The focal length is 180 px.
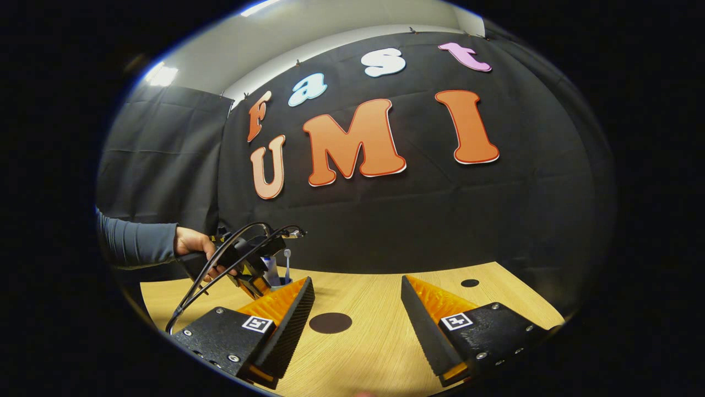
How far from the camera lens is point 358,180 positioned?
56.6cm

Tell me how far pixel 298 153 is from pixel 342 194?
281 mm

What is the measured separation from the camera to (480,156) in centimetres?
39.6

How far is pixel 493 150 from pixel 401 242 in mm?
437

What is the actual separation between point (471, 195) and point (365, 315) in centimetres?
44.2

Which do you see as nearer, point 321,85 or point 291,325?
point 291,325

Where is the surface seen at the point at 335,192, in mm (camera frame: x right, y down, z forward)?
(-66, -43, 609)

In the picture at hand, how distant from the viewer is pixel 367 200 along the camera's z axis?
56.2 cm

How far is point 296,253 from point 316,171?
0.402 meters

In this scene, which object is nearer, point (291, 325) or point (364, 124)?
point (291, 325)

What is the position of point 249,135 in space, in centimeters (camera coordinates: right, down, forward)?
(-63.4, -46.7, 85.3)

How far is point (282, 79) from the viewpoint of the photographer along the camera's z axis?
731 mm

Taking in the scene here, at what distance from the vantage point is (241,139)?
34.38 inches

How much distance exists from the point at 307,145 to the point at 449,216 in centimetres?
58.0

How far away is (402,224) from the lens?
0.521 meters

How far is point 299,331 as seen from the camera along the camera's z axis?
8.3 cm

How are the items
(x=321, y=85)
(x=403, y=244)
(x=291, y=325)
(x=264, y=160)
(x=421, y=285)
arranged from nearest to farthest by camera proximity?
(x=291, y=325)
(x=421, y=285)
(x=403, y=244)
(x=321, y=85)
(x=264, y=160)

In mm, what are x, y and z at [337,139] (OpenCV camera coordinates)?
(-59, -254, 576)

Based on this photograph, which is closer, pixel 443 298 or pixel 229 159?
pixel 443 298

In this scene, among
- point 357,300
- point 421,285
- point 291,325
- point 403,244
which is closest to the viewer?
point 291,325

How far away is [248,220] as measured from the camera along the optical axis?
2.836ft

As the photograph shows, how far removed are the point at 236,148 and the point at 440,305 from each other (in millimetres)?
1220

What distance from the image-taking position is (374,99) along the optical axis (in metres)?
0.511
